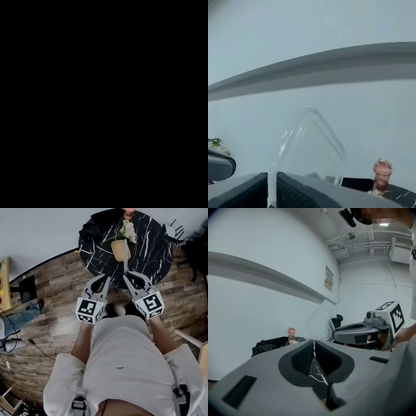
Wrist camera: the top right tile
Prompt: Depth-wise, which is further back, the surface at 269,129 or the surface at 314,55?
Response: the surface at 269,129

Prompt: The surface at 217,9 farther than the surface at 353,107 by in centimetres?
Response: 33.8 cm

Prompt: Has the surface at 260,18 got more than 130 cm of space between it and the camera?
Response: no

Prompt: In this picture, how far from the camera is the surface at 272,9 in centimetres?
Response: 79.8 cm

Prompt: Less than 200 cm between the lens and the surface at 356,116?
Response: yes

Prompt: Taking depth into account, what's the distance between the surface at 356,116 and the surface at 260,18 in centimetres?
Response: 102.3 cm

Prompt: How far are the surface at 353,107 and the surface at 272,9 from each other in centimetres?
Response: 91.8 cm

